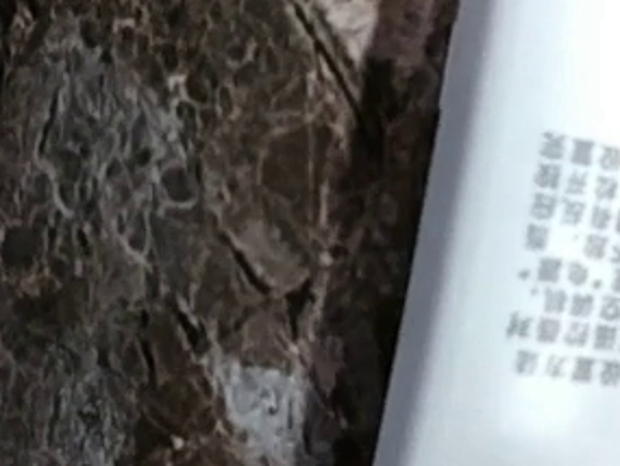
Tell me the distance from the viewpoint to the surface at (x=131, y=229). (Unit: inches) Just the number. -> 3.8
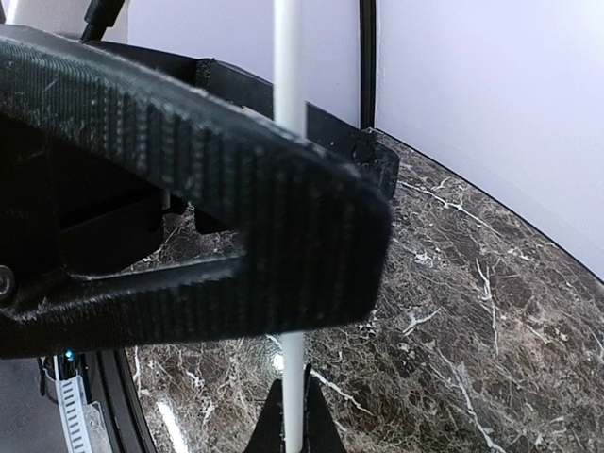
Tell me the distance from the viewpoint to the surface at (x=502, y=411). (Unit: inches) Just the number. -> 11.4
